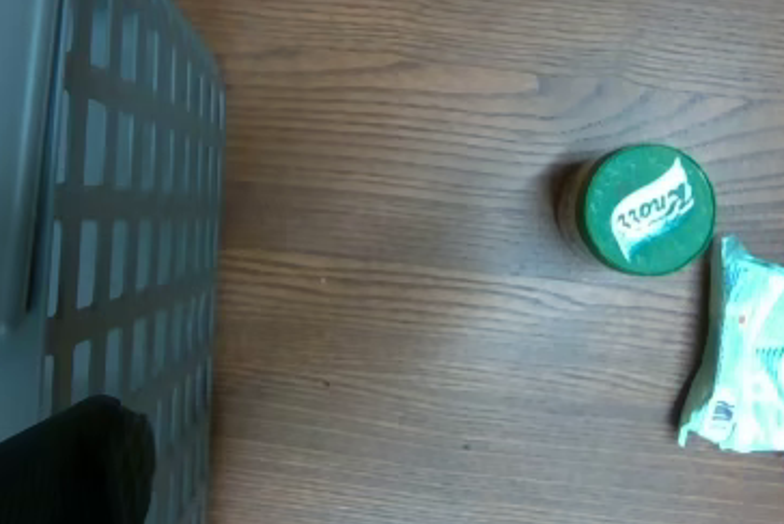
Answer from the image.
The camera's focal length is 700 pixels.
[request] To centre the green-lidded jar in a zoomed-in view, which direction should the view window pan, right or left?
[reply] right
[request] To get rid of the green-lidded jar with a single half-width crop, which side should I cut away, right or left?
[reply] right
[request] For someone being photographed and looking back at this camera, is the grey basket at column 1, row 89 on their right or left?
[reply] right
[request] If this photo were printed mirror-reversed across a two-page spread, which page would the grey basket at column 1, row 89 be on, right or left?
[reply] right
